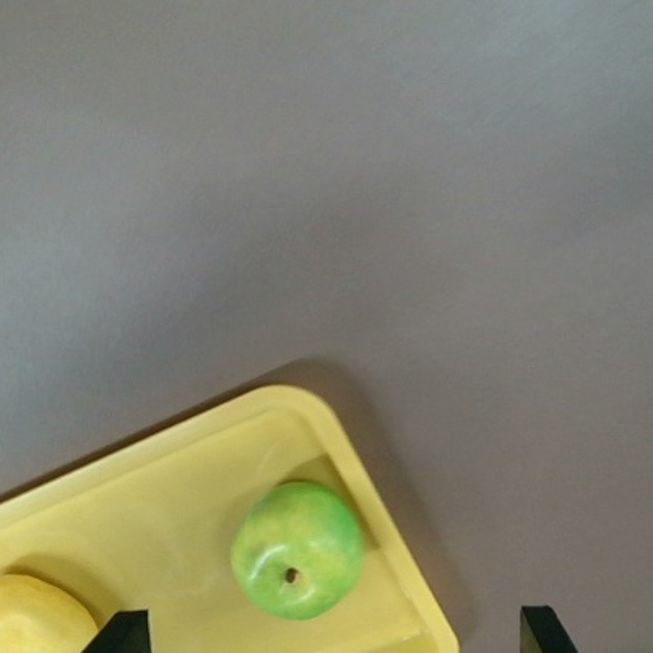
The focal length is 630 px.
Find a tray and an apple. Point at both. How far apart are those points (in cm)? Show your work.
Tray: pixel (130, 531), depth ≈ 44.6 cm
Apple: pixel (296, 553), depth ≈ 37.0 cm
Gap in the image plane ≈ 12.8 cm
Depth gap = 44.6 - 37.0 = 7.6 cm
Total distance = sqrt(gap in the image plane^2 + depth gap^2) = sqrt(12.8^2 + 7.6^2) = 14.9 cm
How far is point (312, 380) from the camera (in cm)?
40.0
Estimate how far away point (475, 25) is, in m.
0.320
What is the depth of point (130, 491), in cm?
43.2
